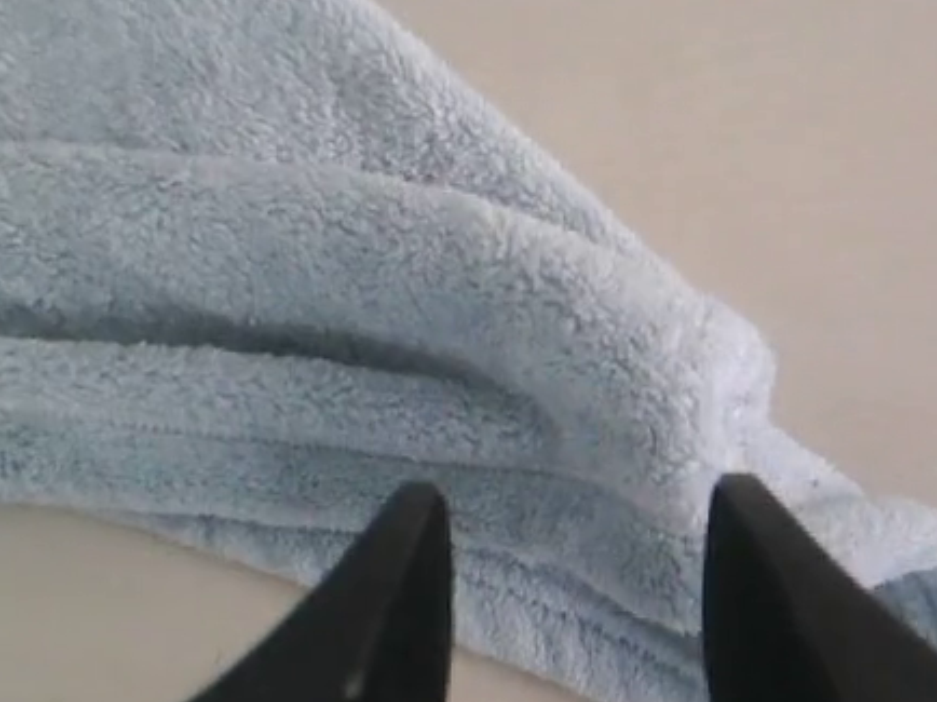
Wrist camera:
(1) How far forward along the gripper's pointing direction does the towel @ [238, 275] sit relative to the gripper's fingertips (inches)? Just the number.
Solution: 5.2
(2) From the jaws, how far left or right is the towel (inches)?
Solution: left by 3.0
